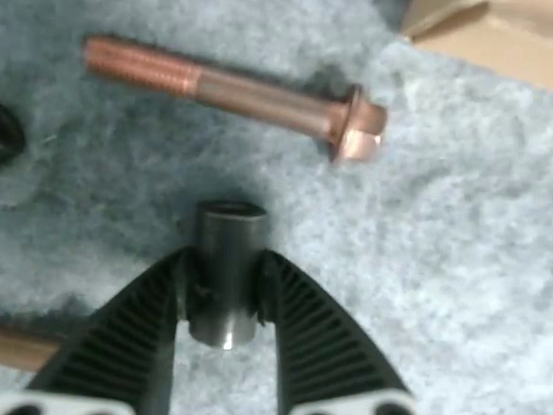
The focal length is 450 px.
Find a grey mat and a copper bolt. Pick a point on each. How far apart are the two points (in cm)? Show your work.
Grey mat: at (481, 239), depth ≈ 11.8 cm
Copper bolt: at (234, 100), depth ≈ 10.7 cm
Difference in the image plane ≈ 7.2 cm
Depth difference = 11.8 − 10.7 = 1.1 cm
Distance = √(difference in the image plane² + depth difference²) = √(7.2² + 1.1²) = 7.3 cm
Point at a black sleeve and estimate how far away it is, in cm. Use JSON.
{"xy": [229, 227], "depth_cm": 10.4}
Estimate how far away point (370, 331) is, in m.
0.122
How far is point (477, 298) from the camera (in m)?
0.120
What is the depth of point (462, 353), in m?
0.123
